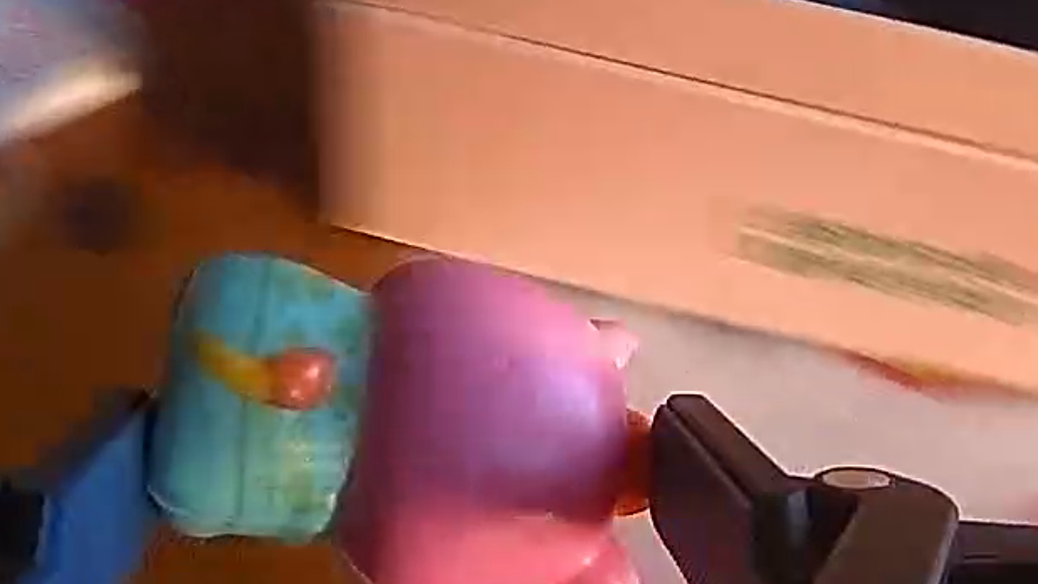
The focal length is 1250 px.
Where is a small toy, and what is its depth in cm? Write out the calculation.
Pixel: (445, 423)
Edge pixels: (152, 433), (637, 442)
Apparent size = √((637 − 152)² + (442 − 433)²) = 485 px
Real size ≈ 5.0 cm
Distance from the camera = focal length × real size / apparent size = 1250 × 5.0 / 485 = 12.9 cm
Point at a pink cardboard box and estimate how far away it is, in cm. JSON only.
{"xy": [548, 89], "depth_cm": 20.0}
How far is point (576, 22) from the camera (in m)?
0.19
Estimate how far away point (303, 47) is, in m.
0.29
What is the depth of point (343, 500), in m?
0.12
